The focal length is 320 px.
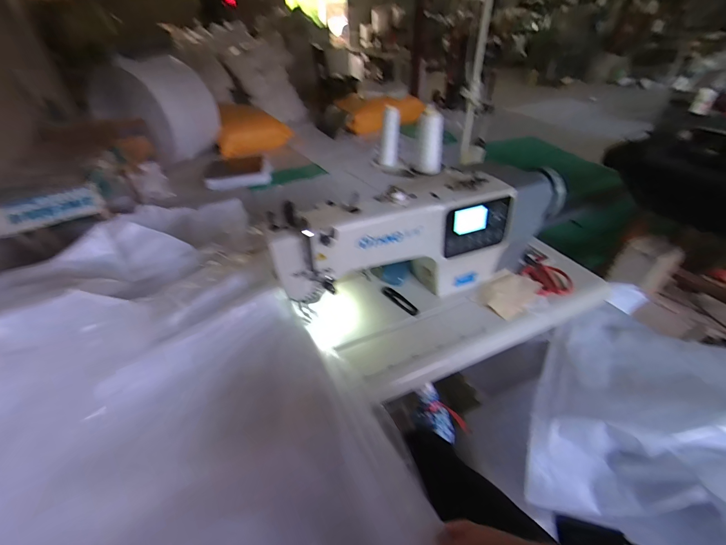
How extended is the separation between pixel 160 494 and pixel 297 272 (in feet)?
1.348

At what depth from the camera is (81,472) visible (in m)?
0.430

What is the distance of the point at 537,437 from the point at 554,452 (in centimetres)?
4.4

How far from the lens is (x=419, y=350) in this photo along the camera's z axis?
1.970 ft

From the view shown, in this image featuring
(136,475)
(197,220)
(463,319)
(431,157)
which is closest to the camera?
(136,475)

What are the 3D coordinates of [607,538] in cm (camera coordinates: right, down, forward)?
(28.5, 30.9, 37.1)

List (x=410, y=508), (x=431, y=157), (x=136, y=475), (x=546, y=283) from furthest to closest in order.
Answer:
(x=431, y=157), (x=546, y=283), (x=136, y=475), (x=410, y=508)

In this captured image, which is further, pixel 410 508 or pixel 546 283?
pixel 546 283

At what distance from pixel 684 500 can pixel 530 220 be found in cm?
60.3

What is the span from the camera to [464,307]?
2.161 feet

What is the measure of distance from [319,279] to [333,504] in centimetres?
32.9

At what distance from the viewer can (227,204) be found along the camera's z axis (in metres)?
1.781

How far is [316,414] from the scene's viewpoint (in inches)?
20.37

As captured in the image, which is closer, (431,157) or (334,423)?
(334,423)

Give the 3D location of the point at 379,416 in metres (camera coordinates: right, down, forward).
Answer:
(0.025, 0.217, 0.480)

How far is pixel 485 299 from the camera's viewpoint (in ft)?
2.213

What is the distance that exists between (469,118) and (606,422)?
81.7cm

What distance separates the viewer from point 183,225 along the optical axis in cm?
177.1

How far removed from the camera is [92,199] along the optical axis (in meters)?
1.738

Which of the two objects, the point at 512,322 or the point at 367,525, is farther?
the point at 512,322

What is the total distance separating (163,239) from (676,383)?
4.042 ft

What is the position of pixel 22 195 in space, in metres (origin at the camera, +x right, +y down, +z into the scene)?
(-1.828, -0.413, 1.711)

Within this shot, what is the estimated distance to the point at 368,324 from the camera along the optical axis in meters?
0.662
